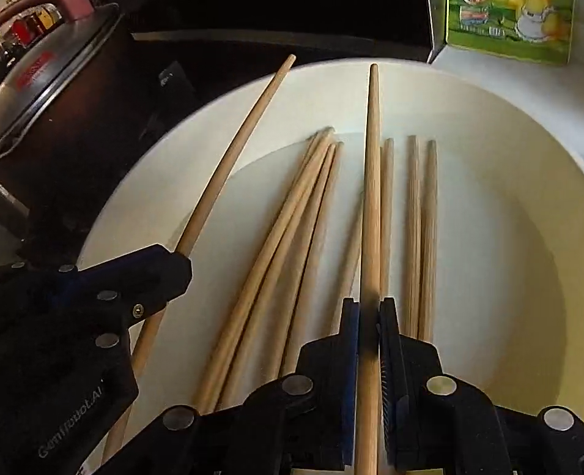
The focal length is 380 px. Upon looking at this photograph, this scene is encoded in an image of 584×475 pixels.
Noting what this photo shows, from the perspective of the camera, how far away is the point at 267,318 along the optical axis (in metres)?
0.210

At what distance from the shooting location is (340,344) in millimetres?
97

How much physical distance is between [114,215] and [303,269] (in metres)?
0.130

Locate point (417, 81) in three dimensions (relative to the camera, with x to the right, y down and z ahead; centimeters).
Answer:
(7.2, -9.2, 19.9)

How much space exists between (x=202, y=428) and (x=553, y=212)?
0.182 m

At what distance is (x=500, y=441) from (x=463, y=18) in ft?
1.203

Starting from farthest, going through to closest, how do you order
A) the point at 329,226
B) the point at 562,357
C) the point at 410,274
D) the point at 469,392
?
1. the point at 329,226
2. the point at 410,274
3. the point at 562,357
4. the point at 469,392

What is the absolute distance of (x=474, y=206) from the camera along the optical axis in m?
0.197

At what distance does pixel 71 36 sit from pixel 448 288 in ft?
1.084

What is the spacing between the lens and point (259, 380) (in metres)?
0.193

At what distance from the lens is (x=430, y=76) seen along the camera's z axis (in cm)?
19.1

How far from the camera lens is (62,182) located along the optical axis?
0.836ft

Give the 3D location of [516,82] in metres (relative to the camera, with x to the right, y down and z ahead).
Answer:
(0.195, -0.141, 0.270)

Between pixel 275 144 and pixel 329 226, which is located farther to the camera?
pixel 275 144

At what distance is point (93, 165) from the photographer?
10.40 inches

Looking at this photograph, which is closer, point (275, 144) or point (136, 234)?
point (136, 234)

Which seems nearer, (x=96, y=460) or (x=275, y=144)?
(x=96, y=460)

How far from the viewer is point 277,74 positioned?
204mm

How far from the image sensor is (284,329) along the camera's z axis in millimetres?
200

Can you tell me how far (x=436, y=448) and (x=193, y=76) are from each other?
0.502m

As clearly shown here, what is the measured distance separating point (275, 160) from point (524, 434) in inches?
9.42

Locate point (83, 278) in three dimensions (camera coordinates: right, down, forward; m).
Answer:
(-0.079, 0.016, 0.125)

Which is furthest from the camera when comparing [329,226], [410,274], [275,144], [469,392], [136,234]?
[275,144]
